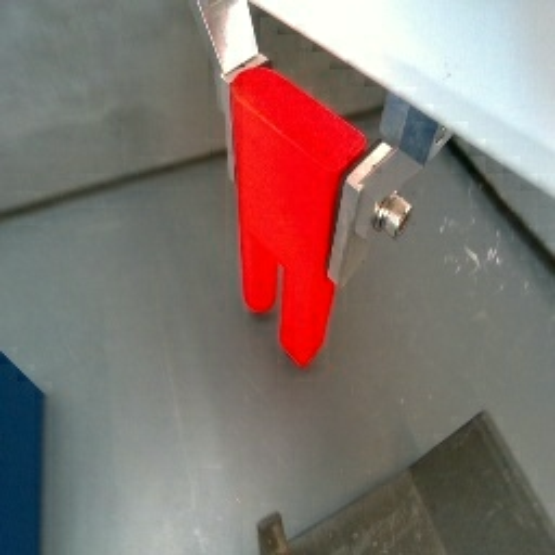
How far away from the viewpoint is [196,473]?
167 mm

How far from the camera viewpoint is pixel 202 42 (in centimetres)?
25.4

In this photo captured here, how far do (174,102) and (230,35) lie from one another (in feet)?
0.469

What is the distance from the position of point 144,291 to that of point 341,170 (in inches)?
6.03

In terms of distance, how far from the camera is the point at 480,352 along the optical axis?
20.1 centimetres

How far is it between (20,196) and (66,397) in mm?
125

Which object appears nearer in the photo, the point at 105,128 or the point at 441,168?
the point at 105,128

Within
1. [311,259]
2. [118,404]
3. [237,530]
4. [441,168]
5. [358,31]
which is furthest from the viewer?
[441,168]

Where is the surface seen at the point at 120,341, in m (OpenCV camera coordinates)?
(-0.089, 0.027, 0.199)

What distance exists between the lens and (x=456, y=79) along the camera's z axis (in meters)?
0.066

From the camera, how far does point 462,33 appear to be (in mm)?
62

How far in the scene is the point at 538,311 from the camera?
0.214m

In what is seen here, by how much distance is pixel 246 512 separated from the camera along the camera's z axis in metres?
0.159

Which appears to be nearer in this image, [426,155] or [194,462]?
[426,155]

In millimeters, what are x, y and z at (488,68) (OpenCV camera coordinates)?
(40, -29, 61)

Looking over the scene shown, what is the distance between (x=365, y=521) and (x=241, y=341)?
0.094 metres

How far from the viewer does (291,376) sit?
192 mm

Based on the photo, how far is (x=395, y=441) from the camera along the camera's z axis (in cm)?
17.6

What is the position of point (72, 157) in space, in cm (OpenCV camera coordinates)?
(-14.2, -6.6, 24.2)

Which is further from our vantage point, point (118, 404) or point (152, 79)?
point (152, 79)

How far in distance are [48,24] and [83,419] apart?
0.647 feet

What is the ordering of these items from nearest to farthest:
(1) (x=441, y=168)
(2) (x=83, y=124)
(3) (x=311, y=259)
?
1. (3) (x=311, y=259)
2. (2) (x=83, y=124)
3. (1) (x=441, y=168)

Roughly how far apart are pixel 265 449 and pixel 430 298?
128 millimetres
